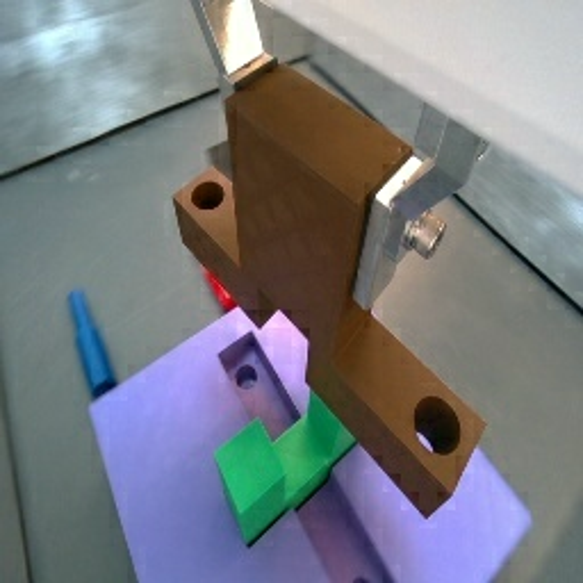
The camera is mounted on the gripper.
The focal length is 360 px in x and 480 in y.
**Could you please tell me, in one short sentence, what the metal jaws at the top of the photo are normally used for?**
They are normally used for gripping and holding objects.

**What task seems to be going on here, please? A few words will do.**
Assembling parts on a slotted board

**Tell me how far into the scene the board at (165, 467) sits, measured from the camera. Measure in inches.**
9.8

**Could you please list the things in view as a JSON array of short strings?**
["brown block with two holes", "metal gripper fingers", "purple board with a slot", "green block", "blue peg", "red object", "grey work surface"]

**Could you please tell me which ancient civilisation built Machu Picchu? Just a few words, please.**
The Inca civilisation

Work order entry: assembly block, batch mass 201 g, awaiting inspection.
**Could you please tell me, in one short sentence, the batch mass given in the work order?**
The batch mass given is 201 g.

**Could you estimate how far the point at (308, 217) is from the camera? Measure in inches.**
5.0

